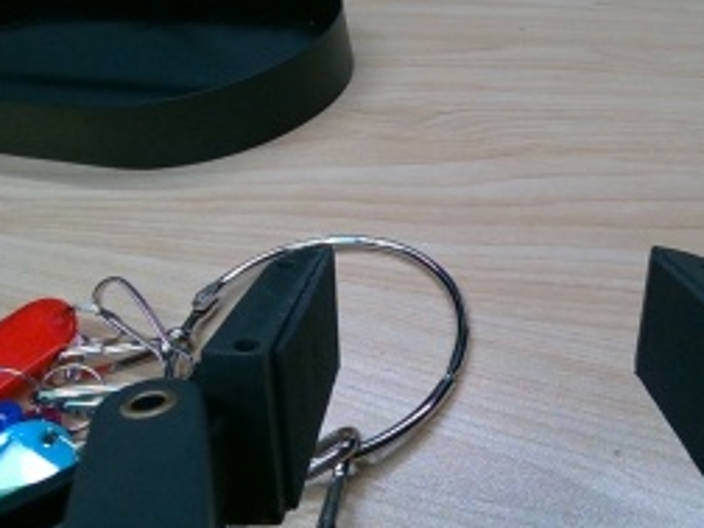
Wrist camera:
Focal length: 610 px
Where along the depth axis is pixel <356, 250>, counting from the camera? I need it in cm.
Roughly 21.0 cm.
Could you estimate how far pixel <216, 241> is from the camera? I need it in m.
About 0.227 m from the camera.
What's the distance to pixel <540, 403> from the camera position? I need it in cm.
15.2 cm.
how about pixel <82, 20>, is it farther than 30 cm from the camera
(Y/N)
Y
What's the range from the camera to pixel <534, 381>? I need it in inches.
Approximately 6.2 in.
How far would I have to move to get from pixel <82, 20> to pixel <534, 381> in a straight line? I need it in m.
Around 0.395 m, point to point.
